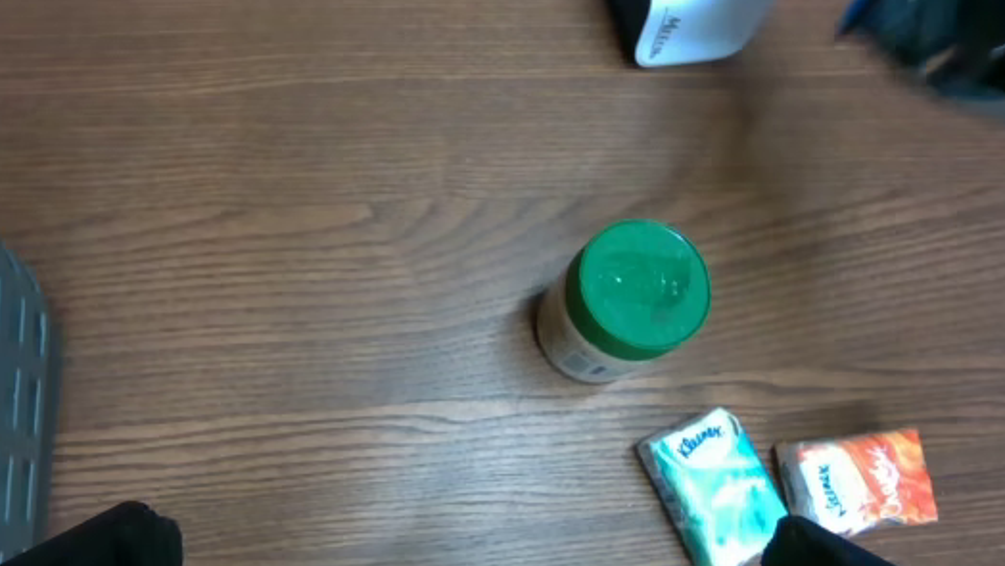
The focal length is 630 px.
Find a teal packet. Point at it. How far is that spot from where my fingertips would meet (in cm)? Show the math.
Where the fingertips would meet: pixel (461, 541), depth ≈ 9.5 cm
Teal packet: pixel (716, 488), depth ≈ 32.5 cm
Forward = object depth - fingertip depth = 32.5 - 9.5 = 23.0 cm
Right of the fingertips ≈ 13.1 cm
Down from the fingertips ≈ 5.4 cm
Distance = sqrt(forward^2 + right^2 + down^2) = sqrt(23.0^2 + 13.1^2 + 5.4^2) = 27.0 cm
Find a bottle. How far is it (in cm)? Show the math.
Location: (689, 14)
Edge pixels: (616, 20), (762, 20)
Size in the image = 762 - 616 = 146 px
Physical size ≈ 9.5 cm
Distance from the camera = focal length * physical size / size in the image = 630 * 9.5 / 146 = 41.0 cm
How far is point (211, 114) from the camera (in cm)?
38.0
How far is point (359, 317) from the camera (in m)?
0.36
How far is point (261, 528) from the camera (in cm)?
31.8
